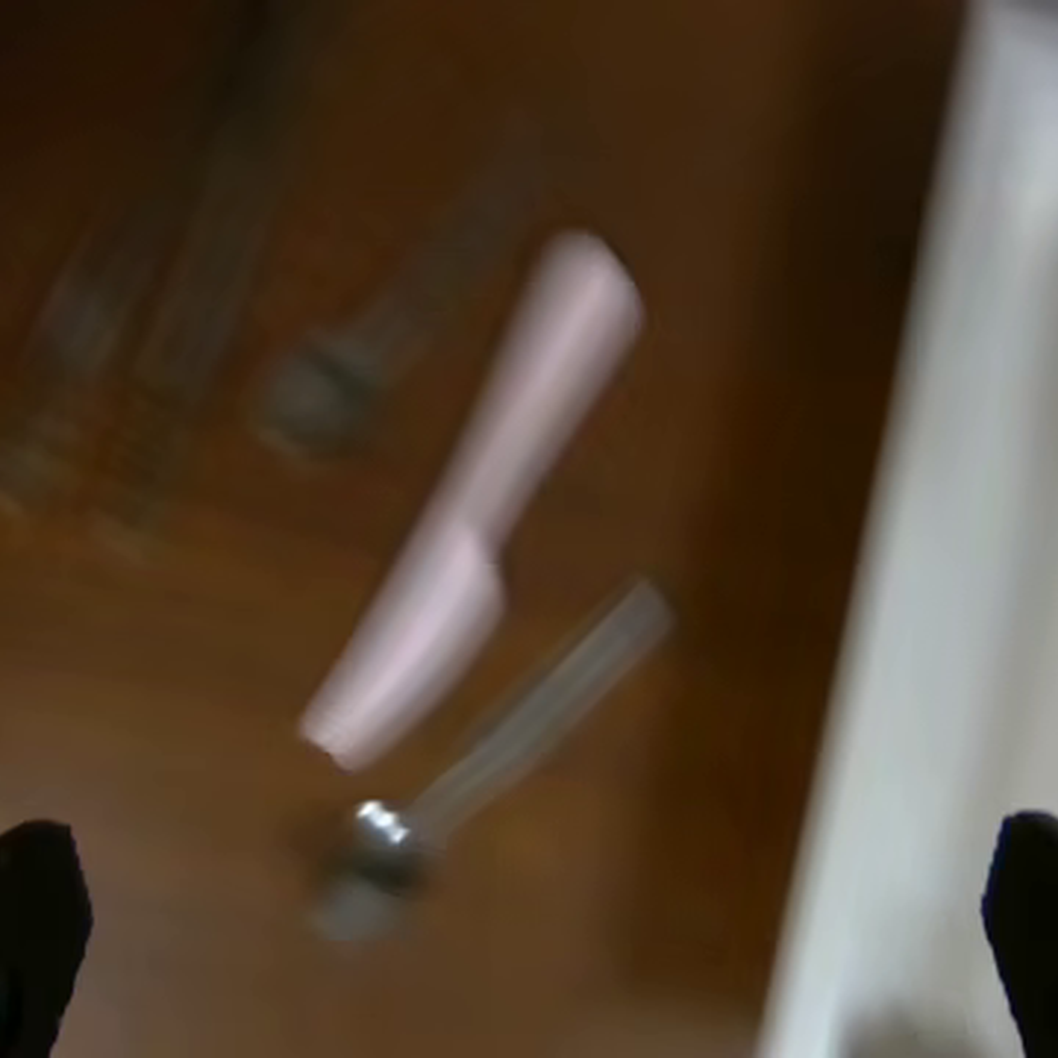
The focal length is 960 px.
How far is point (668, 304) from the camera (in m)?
0.302
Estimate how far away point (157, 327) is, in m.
0.298
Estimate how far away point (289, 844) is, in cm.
28.9
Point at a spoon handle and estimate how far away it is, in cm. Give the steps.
Location: (630, 630)
Edges: (420, 837), (659, 598)
Size in the image = √((659 − 420)² + (837 − 598)²) = 338 px
Real size ≈ 10.3 cm
Distance from the camera = focal length × real size / size in the image = 960 × 10.3 / 338 = 29.3 cm
